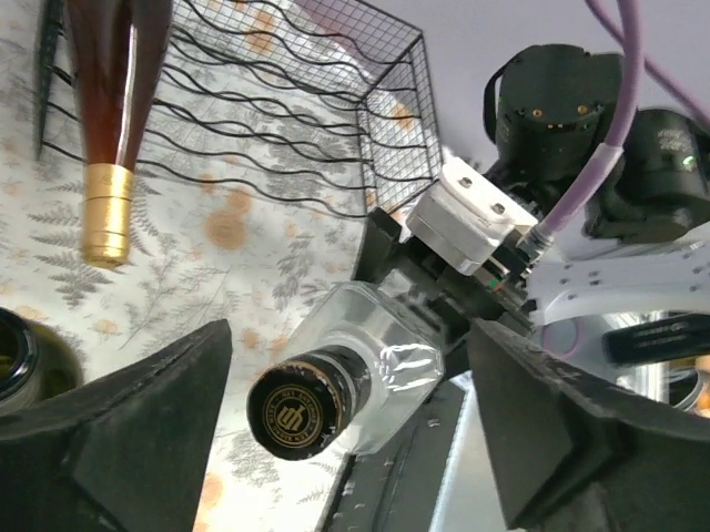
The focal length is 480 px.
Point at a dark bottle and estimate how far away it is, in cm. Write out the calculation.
Location: (308, 396)
Endpoints: (275, 365), (341, 431)
Span in pixels = sqrt((341 - 275)**2 + (431 - 365)**2) = 93 px
True span ~ 2.7 cm
Depth = focal length * true span / span in pixels = 480 * 2.7 / 93 = 13.9 cm
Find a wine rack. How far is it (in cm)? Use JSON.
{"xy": [295, 100], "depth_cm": 62.2}
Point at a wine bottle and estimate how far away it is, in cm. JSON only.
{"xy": [341, 394], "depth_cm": 14.2}
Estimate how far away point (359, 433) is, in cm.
21.4
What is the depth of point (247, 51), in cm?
60.0
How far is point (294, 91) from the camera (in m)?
0.625
